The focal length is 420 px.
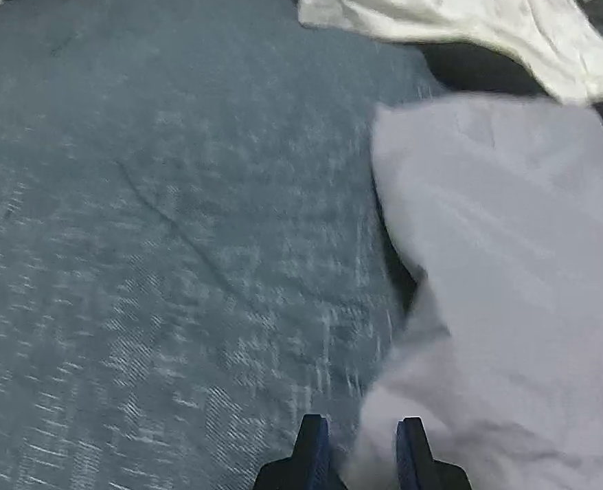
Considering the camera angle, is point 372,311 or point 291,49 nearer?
point 372,311

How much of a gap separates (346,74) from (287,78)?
0.047 metres

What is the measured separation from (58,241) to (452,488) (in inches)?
8.86

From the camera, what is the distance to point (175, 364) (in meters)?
0.166

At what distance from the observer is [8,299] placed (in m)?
0.187

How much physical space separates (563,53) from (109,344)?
538 mm

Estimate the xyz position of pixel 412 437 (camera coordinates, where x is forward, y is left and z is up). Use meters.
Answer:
(0.086, -0.025, -0.043)

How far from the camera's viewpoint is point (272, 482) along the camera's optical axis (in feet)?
0.253

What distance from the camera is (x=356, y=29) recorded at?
1.251 ft

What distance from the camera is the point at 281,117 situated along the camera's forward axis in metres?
0.278

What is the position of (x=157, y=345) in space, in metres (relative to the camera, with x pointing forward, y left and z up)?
(0.172, 0.063, -0.041)

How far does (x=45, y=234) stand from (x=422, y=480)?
232 millimetres

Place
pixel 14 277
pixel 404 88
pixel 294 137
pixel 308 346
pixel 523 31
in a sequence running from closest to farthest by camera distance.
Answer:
1. pixel 308 346
2. pixel 14 277
3. pixel 294 137
4. pixel 404 88
5. pixel 523 31

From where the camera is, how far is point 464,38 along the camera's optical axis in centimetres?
33.5

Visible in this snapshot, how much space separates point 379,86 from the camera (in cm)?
30.8

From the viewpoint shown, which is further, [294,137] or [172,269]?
[294,137]

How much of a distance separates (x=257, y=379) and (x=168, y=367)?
38 millimetres

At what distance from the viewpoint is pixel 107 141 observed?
0.883ft

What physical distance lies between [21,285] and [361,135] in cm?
22.0

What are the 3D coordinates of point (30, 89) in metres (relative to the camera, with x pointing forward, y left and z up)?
(0.337, 0.271, 0.163)

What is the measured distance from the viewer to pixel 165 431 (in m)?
0.148

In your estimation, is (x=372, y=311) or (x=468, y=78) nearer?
(x=372, y=311)

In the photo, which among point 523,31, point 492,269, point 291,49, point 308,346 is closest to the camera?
point 492,269
